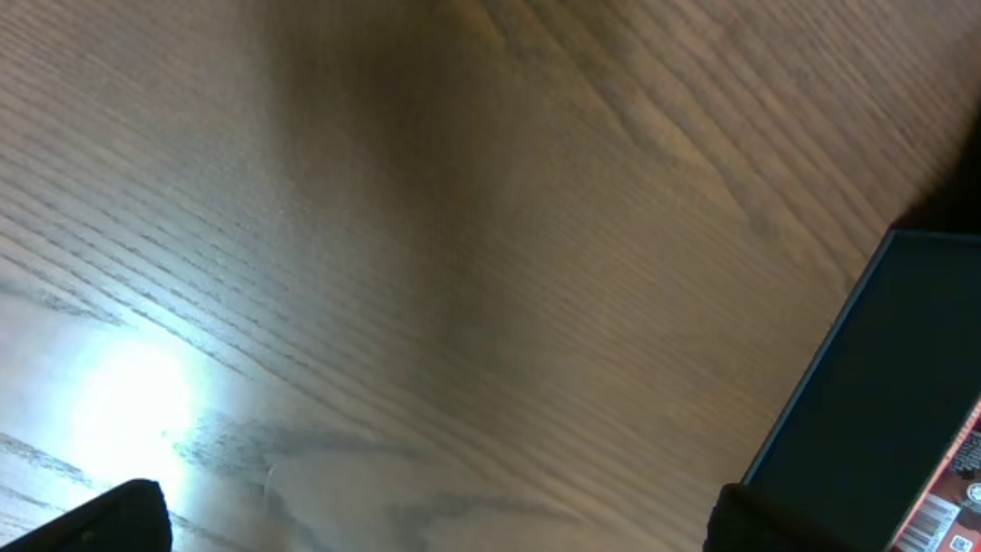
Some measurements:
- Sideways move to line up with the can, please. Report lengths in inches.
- right 11.1 inches
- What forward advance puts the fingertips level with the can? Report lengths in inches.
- 6.2 inches
